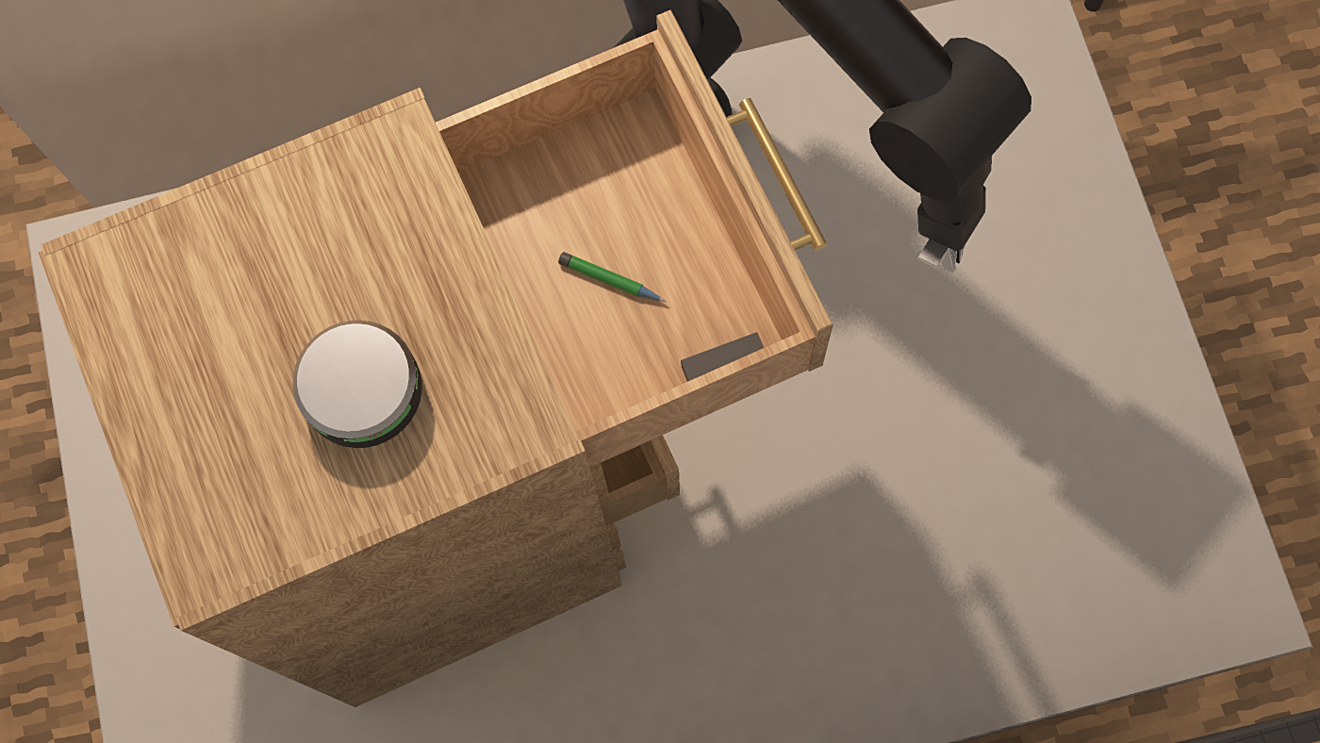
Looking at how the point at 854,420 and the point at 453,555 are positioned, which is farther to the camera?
the point at 854,420

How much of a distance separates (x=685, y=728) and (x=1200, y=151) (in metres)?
1.559

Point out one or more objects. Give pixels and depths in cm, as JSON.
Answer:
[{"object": "can", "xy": [357, 384], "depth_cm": 109.3}]

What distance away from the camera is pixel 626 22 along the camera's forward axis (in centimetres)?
202.8

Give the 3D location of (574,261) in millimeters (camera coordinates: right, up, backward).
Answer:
(-67, 87, -1260)

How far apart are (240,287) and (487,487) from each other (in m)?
0.237

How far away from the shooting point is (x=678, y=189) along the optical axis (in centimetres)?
128.8

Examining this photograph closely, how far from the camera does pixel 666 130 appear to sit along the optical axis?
51.30 inches

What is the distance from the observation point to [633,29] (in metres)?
1.613

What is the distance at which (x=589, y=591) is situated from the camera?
5.293 ft

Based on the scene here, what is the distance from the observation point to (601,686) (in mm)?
1634

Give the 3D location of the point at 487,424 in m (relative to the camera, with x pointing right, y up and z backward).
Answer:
(-0.121, -0.037, -1.119)

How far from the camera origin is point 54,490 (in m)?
2.552

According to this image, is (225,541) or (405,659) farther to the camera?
(405,659)

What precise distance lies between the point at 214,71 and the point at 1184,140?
1618 millimetres

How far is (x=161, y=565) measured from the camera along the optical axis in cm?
109.5

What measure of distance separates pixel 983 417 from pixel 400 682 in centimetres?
67.0

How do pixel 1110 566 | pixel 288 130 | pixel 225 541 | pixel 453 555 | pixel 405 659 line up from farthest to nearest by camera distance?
pixel 288 130 → pixel 1110 566 → pixel 405 659 → pixel 453 555 → pixel 225 541
